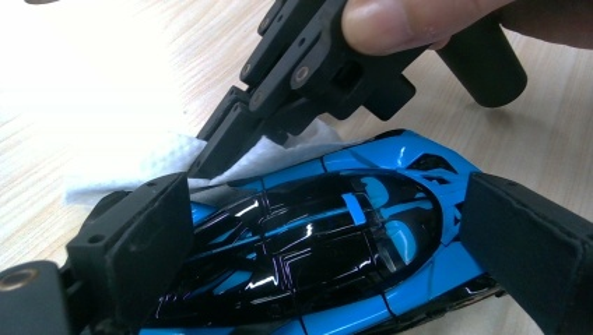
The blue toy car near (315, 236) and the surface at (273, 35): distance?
7.7 centimetres
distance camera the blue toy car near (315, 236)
9.5 centimetres
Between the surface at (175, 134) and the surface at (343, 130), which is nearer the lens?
the surface at (175, 134)
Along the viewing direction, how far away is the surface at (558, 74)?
17.5 centimetres
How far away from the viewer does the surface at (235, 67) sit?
19.5 centimetres
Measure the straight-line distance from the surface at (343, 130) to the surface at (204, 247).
9.7 centimetres
